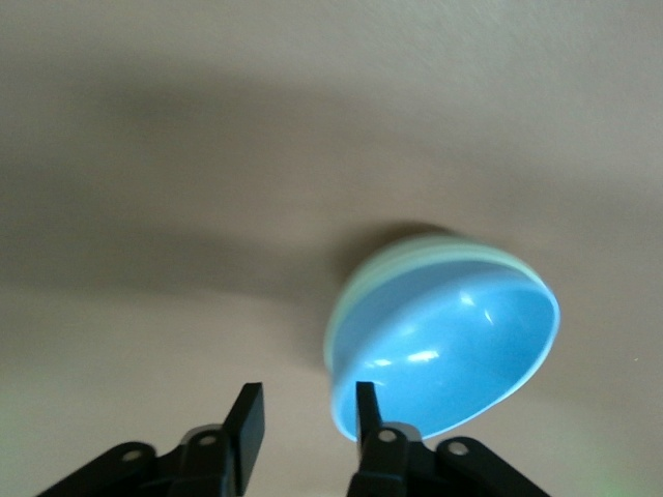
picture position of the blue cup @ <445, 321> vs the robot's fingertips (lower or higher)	Higher
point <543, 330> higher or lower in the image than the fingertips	Higher
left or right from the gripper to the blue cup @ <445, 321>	Right
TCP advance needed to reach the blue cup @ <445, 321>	104 mm
